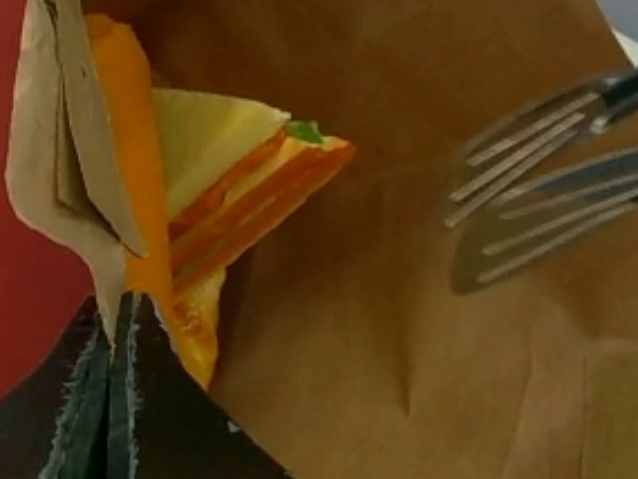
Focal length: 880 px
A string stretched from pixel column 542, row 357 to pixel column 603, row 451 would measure 3.6 centimetres.
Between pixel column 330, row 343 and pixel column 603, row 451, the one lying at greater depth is pixel column 330, row 343.
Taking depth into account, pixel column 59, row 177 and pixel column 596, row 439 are 22.4 centimetres apart.
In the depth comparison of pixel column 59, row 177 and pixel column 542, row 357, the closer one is pixel column 59, row 177.
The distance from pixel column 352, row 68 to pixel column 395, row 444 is 13.4 centimetres.
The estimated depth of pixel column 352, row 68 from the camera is 31.3 centimetres.
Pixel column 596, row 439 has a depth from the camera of 29.8 centimetres.
